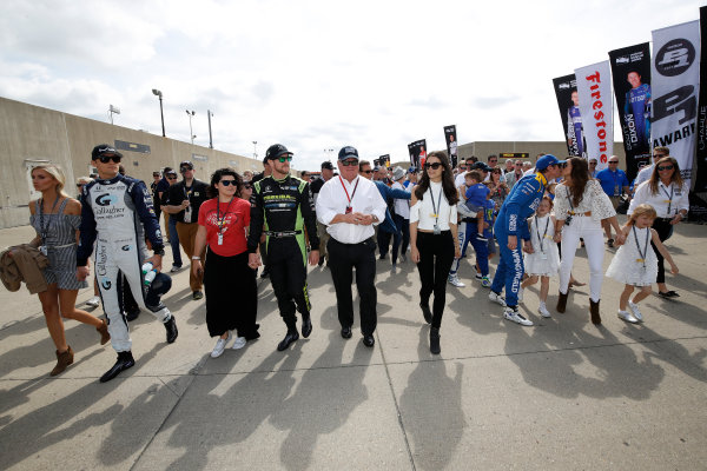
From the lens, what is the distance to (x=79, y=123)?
52.0 ft

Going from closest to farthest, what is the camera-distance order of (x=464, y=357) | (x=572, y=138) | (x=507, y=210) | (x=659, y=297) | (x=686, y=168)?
(x=464, y=357), (x=507, y=210), (x=659, y=297), (x=686, y=168), (x=572, y=138)

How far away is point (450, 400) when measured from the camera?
248 cm

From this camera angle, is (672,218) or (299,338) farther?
(672,218)

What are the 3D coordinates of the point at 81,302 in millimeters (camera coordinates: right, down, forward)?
(-4330, 1061, 4875)

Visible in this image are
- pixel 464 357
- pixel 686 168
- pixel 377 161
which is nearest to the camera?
pixel 464 357

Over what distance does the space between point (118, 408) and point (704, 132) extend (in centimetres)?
1438

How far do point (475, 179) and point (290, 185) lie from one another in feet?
11.0

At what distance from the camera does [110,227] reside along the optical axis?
2859 millimetres

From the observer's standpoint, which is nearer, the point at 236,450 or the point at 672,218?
the point at 236,450

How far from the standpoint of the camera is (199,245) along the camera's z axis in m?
3.25

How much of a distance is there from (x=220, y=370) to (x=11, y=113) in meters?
16.0

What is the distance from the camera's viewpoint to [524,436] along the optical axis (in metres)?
2.12

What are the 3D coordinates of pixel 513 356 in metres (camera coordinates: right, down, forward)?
(1.64, 1.24, 3.13)

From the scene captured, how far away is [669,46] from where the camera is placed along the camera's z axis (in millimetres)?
8656

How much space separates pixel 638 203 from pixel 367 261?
453cm

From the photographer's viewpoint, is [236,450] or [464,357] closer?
[236,450]

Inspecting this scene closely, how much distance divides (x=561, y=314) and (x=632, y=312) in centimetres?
82

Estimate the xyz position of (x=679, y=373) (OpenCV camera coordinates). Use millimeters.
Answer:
(2944, 1251, 2764)

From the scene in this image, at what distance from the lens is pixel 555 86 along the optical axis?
11.0 metres

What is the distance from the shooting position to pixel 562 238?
13.2ft

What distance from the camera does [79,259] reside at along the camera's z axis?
2943mm

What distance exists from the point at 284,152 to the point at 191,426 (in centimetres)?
252
